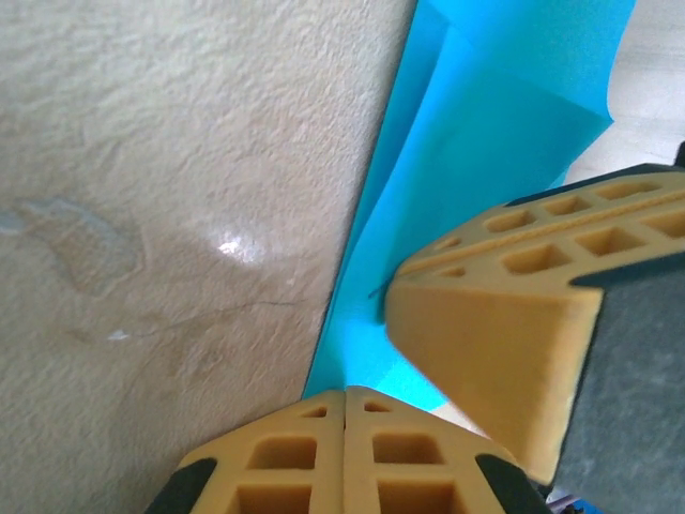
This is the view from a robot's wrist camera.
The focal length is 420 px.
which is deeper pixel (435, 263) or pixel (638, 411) pixel (435, 263)
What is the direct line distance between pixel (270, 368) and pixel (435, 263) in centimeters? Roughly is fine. 4cm
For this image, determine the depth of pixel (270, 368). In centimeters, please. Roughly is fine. 7cm
